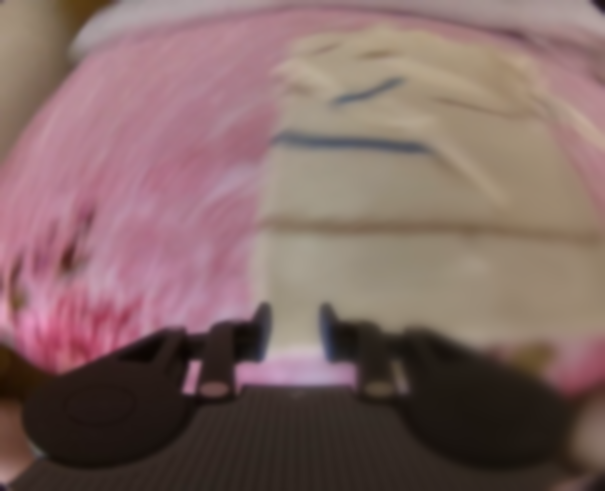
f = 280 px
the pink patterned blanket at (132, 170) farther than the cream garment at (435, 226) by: 0.096 m.
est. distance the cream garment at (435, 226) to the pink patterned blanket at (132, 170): 0.398 m.
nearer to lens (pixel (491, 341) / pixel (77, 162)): Pixel (491, 341).
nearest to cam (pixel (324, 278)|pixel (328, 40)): Pixel (324, 278).
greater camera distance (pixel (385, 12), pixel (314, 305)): Pixel (385, 12).
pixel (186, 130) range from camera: 0.381 m.
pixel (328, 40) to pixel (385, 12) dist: 0.255 m.
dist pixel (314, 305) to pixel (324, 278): 0.027 m.
